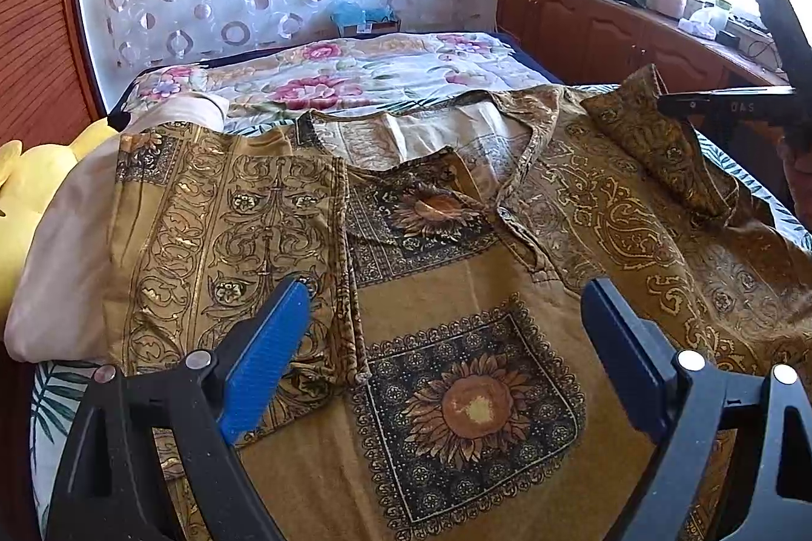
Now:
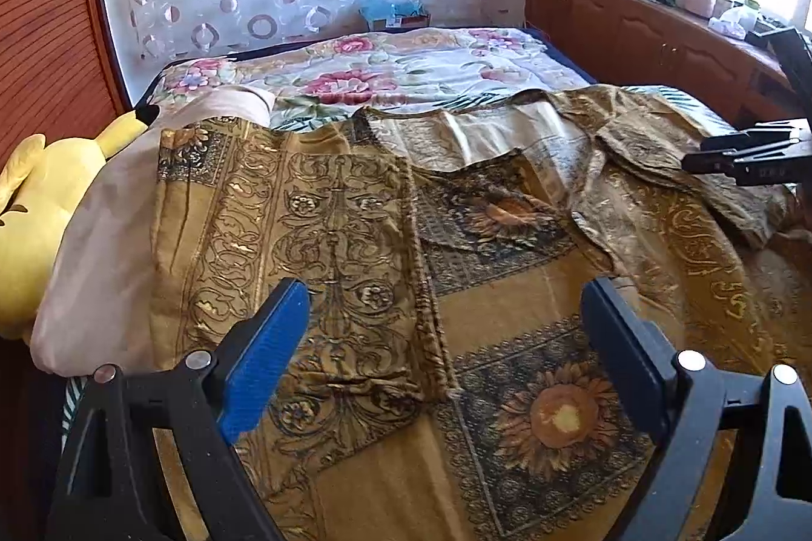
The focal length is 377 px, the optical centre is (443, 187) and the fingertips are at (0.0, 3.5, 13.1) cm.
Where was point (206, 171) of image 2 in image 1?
[157, 172]
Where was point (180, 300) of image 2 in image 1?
[129, 288]
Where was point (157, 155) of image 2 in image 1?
[116, 158]
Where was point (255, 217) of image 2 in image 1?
[200, 214]
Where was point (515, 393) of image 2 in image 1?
[428, 381]
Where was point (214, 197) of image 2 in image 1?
[163, 196]
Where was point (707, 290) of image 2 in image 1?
[642, 285]
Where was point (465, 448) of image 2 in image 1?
[376, 432]
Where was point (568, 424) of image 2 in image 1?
[481, 415]
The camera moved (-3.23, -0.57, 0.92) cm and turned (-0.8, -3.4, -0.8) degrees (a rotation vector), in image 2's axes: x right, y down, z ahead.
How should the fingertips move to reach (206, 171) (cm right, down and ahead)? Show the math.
In image 1: (157, 172)
Lens distortion: too large to triangulate
Depth: about 20.7 cm
Right of the camera: about -15.3 cm
Down from the camera: about -1.0 cm
From the fingertips = (right, down, depth) - fingertips = (-15.3, -1.0, 20.7) - (0.0, 3.5, 13.1) = (-15.3, -4.5, 7.6) cm
Between the fingers? no
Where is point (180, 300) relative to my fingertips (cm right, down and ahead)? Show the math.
In image 1: (129, 288)
Lens distortion: too large to triangulate
Depth: about 14.7 cm
Right of the camera: about -13.0 cm
Down from the camera: about 5.6 cm
From the fingertips = (right, down, depth) - fingertips = (-13.0, 5.6, 14.7) - (0.0, 3.5, 13.1) = (-13.0, 2.1, 1.6) cm
Between the fingers? no
